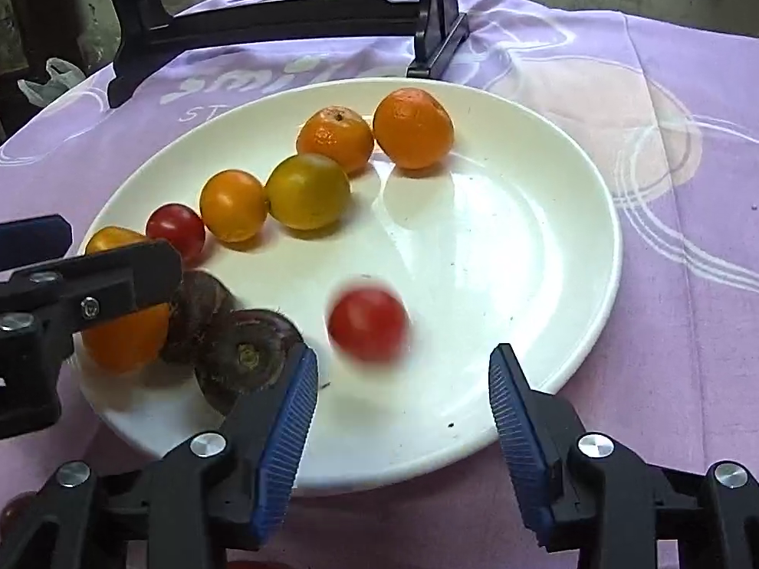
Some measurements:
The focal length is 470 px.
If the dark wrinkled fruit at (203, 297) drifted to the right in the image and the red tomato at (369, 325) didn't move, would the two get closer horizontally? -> Yes
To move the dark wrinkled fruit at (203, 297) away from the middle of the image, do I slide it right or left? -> Left
